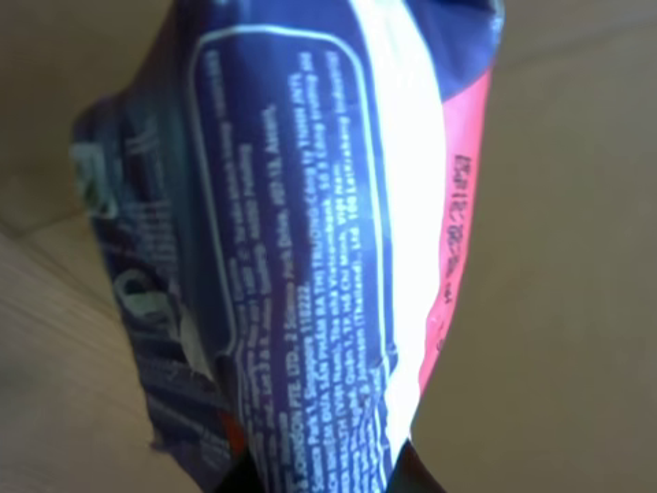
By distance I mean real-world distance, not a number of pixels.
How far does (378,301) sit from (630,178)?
0.221m

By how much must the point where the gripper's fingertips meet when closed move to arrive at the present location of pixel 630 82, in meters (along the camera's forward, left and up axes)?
(0.098, -0.133, 0.106)

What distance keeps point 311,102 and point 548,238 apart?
0.769 feet

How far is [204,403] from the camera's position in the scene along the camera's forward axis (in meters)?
0.095

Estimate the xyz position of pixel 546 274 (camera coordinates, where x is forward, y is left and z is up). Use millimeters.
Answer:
(275, -135, -17)

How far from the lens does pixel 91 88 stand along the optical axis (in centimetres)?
21.5

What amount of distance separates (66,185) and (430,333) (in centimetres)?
26.5

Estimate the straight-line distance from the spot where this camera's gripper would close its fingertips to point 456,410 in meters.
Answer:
0.354

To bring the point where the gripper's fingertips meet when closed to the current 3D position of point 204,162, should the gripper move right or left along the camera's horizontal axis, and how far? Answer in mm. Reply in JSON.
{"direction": "left", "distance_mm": 17}

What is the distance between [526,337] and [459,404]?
0.377 feet

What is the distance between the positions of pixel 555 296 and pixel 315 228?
273 mm

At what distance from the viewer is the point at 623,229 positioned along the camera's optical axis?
247 mm

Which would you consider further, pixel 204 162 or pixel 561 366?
pixel 561 366

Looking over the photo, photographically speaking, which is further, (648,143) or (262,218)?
(648,143)

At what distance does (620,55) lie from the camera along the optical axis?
18.5 centimetres

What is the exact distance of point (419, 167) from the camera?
6.8 centimetres

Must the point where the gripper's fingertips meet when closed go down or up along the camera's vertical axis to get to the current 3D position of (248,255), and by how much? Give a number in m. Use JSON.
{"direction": "up", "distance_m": 0.033}

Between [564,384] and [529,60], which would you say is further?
[564,384]

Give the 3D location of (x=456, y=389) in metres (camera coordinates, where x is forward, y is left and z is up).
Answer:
(0.383, -0.111, -0.123)

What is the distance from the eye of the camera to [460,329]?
1.059ft

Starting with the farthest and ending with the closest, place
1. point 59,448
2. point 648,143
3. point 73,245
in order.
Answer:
point 73,245, point 59,448, point 648,143

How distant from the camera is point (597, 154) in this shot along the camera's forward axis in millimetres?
216

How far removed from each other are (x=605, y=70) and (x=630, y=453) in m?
0.404

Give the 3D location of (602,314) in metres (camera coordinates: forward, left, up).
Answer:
(0.296, -0.184, -0.045)

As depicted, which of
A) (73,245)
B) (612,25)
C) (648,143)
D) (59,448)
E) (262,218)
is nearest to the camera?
(262,218)

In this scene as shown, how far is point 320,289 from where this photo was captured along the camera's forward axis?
6.2 centimetres

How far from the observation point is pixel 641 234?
249 millimetres
